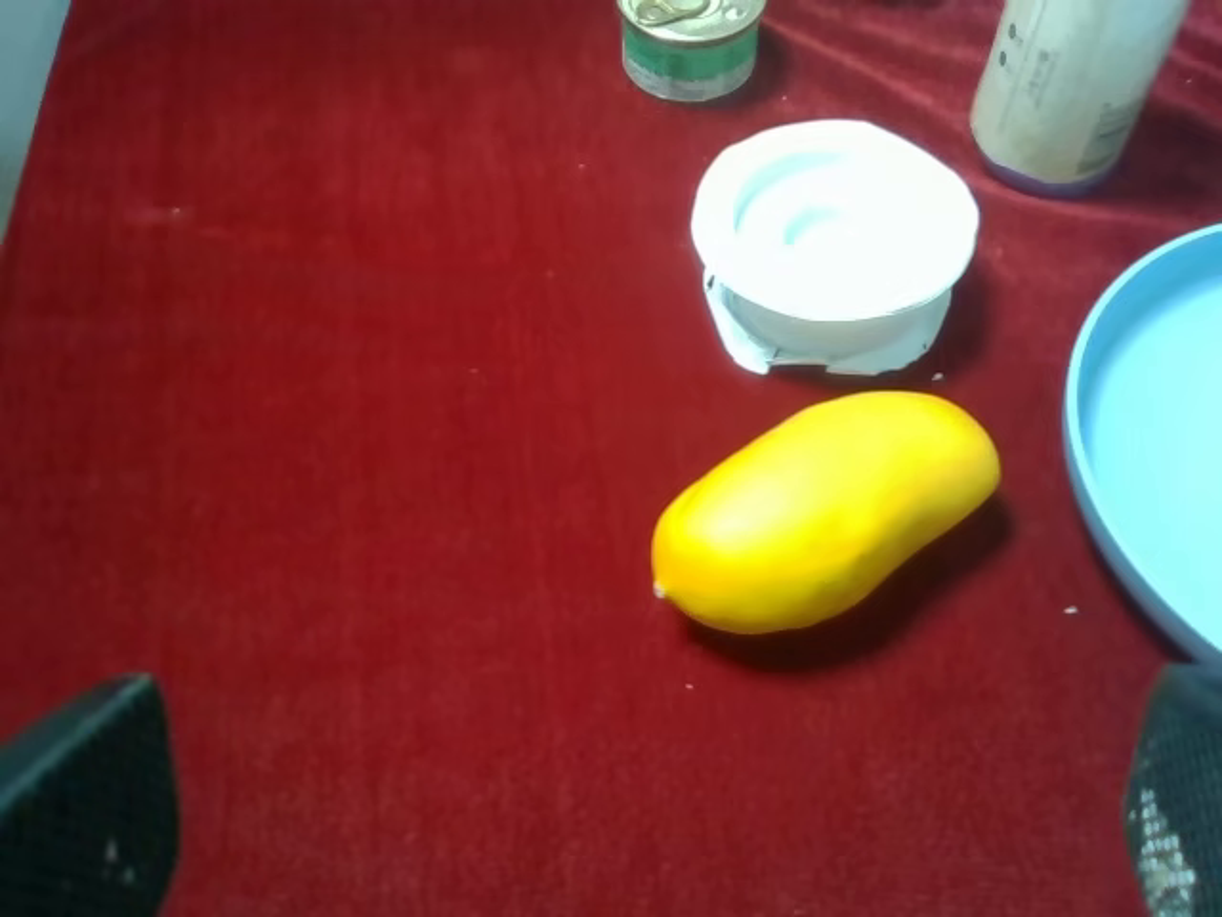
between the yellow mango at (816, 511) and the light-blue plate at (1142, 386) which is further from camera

light-blue plate

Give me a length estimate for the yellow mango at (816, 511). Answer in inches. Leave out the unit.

4.4

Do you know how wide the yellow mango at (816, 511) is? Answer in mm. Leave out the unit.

57

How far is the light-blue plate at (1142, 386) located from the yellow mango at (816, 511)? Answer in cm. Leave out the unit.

16.2

